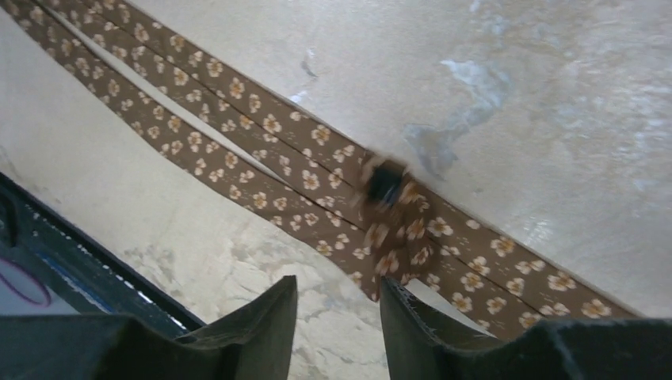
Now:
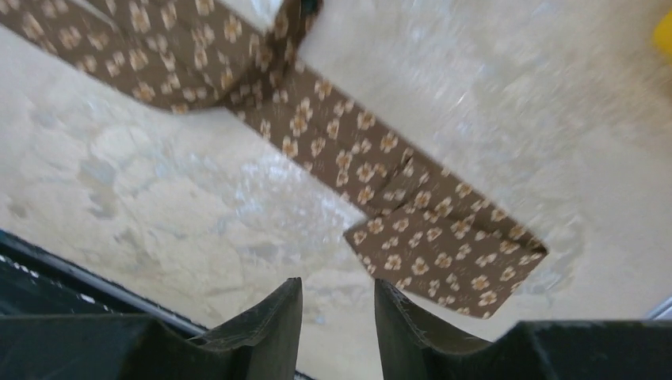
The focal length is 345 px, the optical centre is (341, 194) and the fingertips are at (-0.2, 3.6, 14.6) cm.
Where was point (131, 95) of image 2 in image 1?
[309, 244]
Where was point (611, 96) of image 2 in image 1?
out of view
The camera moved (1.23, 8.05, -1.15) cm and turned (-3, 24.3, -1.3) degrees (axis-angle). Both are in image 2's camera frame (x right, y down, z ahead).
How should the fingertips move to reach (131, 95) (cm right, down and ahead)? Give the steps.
Match in image 1: (309, 244)
Lens distortion: small
With the camera's turn undone = (309, 244) rotated by (3, -24.3, 1.3) degrees = (145, 229)
Shift in y = 229 - 95 = 134 px
Pixels from centre = 229 - 194 = 35 px
Depth = (focal length × move down - pixels from centre × move ahead) / shift = (345 × 8.05 - 35 × (-1.15)) / 134 = (2777.25 - (-40.25)) / 134 = 2817.5 / 134 = 21.0 cm
Right of the camera = (x - centre x) × depth / focal length = (131 - 341) × 21.0 / 345 = -12.8 cm
Down from the camera = (y - centre y) × depth / focal length = (95 - 194) × 21.0 / 345 = -6.0 cm
Offset = (right, down, depth) - fingertips = (-12.8, -6.0, 21.0) - (-0.2, 3.6, 14.6) = (-12.6, -9.6, 6.4) cm
Between the fingers? no
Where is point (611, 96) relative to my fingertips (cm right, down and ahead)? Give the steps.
Match in image 1: out of view, so can't triangulate
Estimated depth ≈ 20.4 cm
Right of the camera ≈ 16.2 cm
Down from the camera ≈ -5.9 cm
Offset = (right, down, depth) - fingertips = (16.2, -5.9, 20.4) - (-0.2, 3.6, 14.6) = (16.4, -9.5, 5.8) cm
Between the fingers? no
